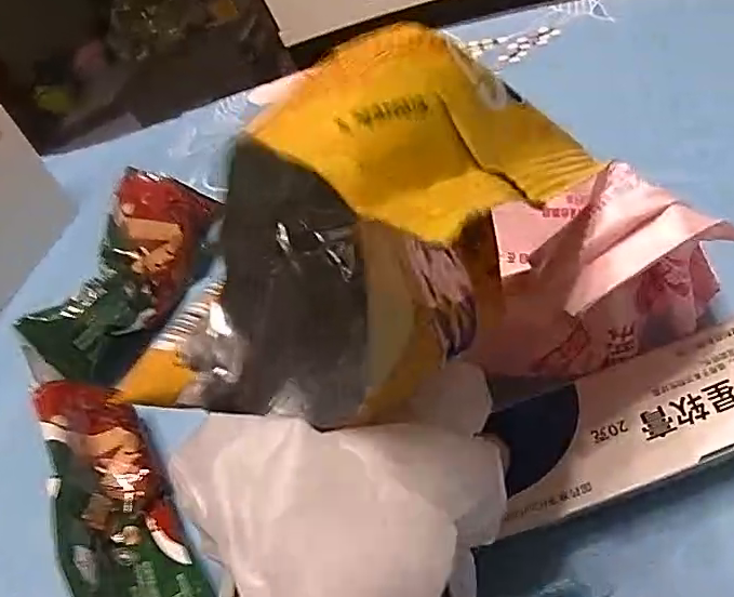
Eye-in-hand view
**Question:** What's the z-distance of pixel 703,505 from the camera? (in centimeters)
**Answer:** 15.9

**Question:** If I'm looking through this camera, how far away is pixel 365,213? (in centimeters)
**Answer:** 10.0

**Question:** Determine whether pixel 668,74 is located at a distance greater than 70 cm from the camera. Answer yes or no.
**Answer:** No.

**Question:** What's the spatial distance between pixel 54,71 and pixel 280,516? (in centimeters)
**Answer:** 352.4

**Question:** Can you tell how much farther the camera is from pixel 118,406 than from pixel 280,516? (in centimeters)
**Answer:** 15.8

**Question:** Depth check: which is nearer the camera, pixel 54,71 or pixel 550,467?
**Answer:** pixel 550,467

